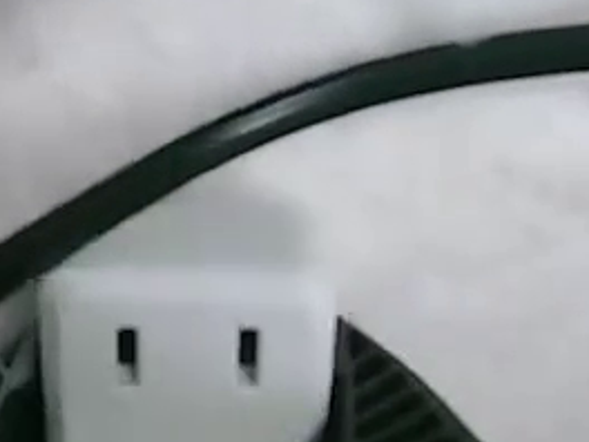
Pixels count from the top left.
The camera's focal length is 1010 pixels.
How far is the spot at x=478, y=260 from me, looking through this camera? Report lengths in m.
Approximately 0.130 m
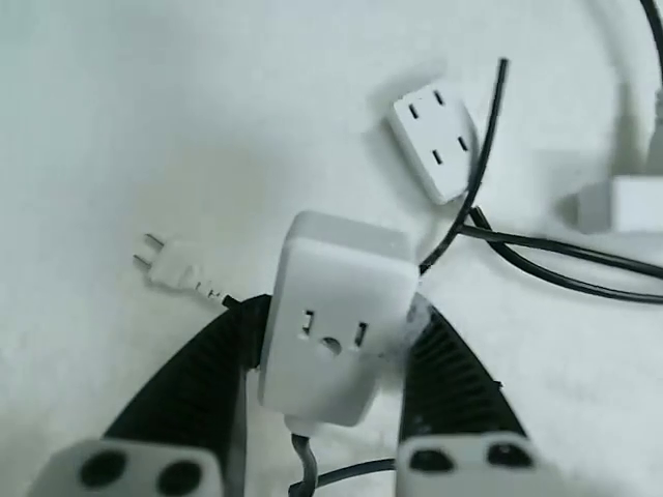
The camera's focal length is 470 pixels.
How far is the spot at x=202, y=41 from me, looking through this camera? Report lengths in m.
Approximately 0.237 m
